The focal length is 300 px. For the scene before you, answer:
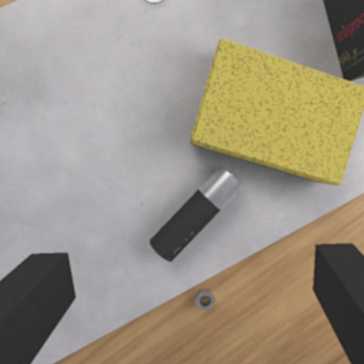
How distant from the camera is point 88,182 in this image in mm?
213

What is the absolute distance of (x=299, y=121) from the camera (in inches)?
7.05

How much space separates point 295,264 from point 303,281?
1.5 cm

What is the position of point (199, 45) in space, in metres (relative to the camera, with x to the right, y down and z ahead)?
(0.012, -0.094, 0.204)

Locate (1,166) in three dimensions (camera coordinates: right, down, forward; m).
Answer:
(-0.119, -0.010, 0.213)

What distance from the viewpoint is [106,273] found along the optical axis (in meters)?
0.218

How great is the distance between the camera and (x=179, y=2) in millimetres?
202

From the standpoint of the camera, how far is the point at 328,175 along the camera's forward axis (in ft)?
0.595

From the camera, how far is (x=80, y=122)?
0.689 feet

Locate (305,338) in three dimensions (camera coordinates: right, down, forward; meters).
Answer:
(0.096, 0.121, 0.223)

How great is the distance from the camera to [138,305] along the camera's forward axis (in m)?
0.219

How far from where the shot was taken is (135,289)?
21.8cm

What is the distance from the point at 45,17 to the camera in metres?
0.205
